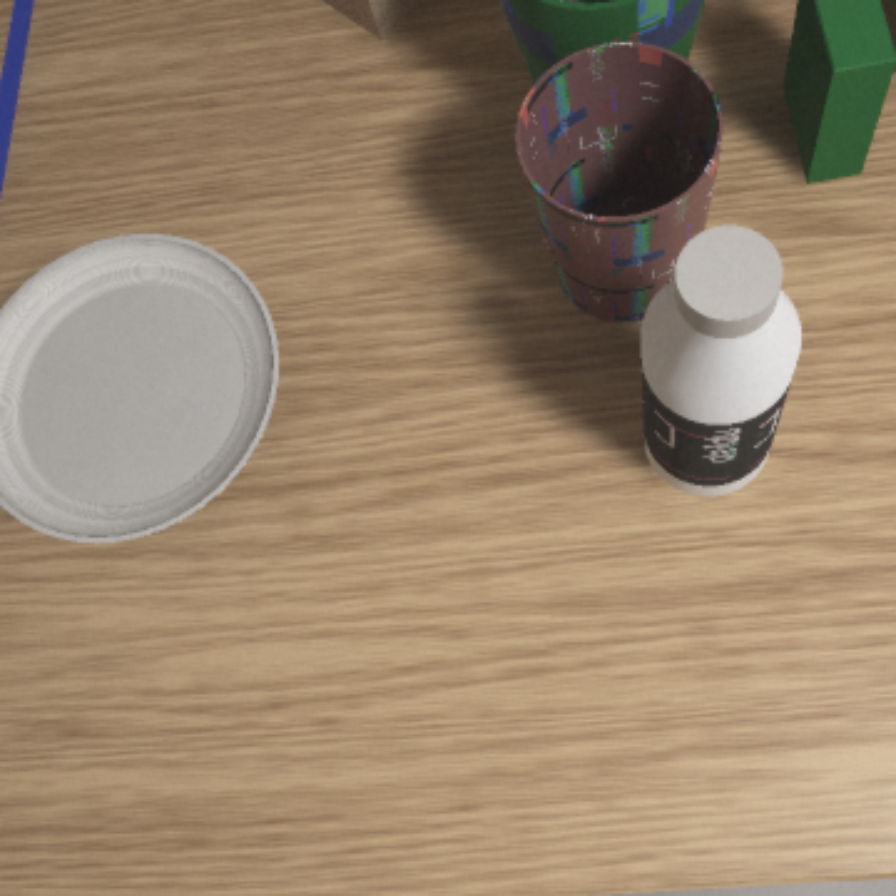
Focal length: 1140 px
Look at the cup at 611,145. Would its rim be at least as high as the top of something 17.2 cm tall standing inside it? no
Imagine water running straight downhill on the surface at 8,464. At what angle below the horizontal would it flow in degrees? 29
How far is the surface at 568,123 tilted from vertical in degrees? 3
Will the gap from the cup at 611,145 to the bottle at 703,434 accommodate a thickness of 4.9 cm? no
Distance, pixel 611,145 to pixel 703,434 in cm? 14.6
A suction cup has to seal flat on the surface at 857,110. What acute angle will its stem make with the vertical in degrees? 90
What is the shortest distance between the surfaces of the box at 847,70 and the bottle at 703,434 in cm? 9.7
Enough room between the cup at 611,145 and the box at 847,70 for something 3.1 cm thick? yes
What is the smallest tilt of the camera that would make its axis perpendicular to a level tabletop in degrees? 21
